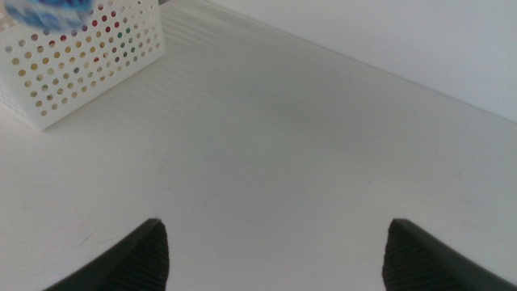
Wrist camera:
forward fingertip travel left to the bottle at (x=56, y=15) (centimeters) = 34.9
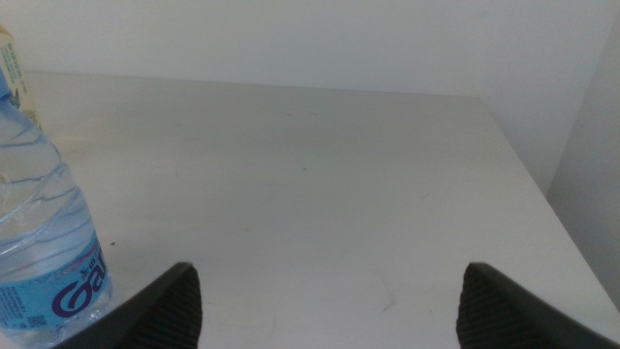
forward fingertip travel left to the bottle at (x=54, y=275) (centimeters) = 9.4
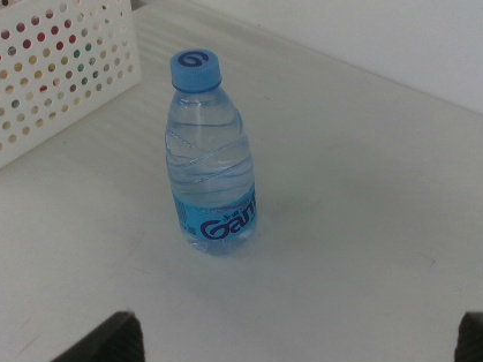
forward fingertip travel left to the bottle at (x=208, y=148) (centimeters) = 24.3
